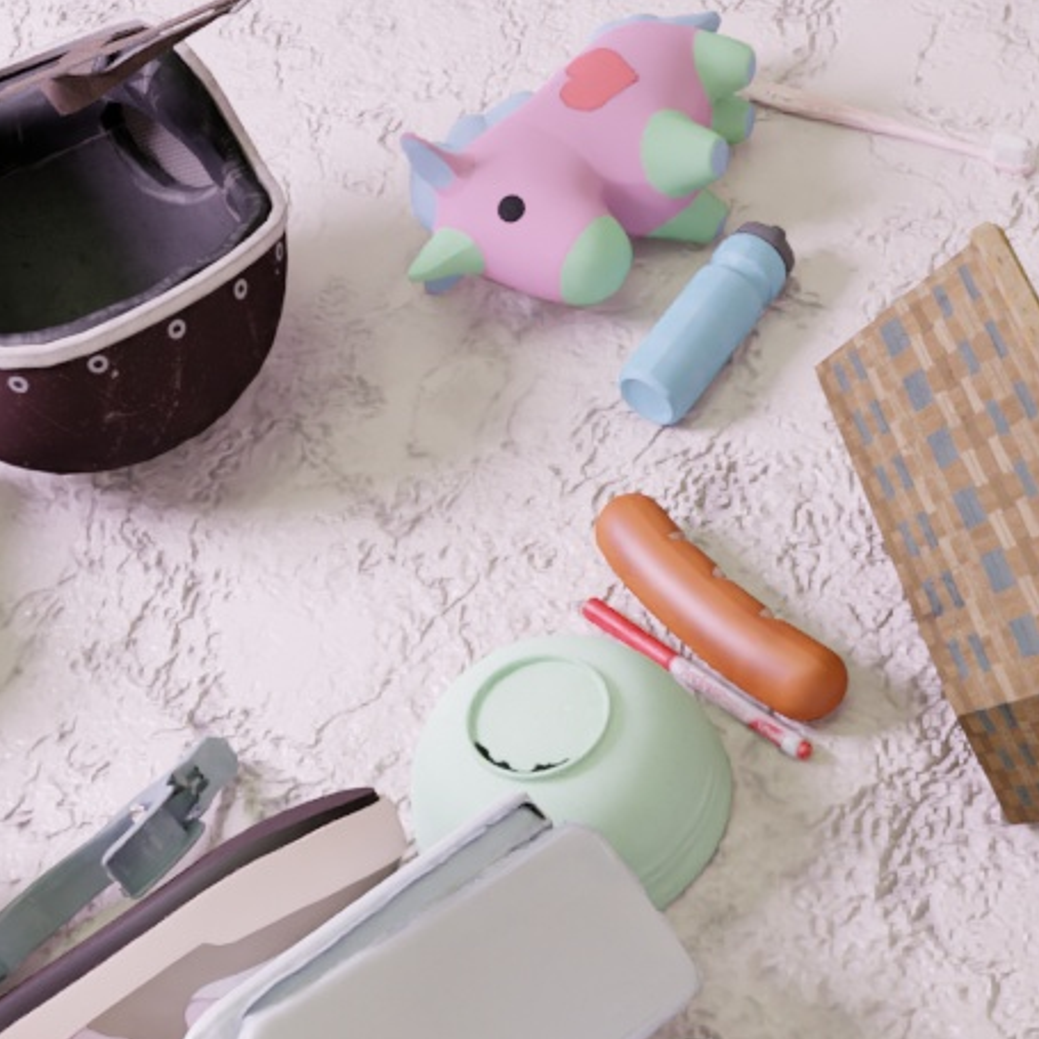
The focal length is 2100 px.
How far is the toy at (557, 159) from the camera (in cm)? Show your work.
Opposite edges: (414, 258), (753, 78)
Real size ≈ 20.9 cm
Size in the image = sqrt((753 - 414)^2 + (258 - 78)^2) = 384 px
Distance = focal length * real size / size in the image = 2100 * 20.9 / 384 = 114.3 cm
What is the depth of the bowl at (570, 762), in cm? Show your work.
Opposite edges: (424, 725), (734, 800)
Real size ≈ 14.4 cm
Size in the image = sqrt((734 - 424)^2 + (800 - 725)^2) = 319 px
Distance = focal length * real size / size in the image = 2100 * 14.4 / 319 = 94.8 cm
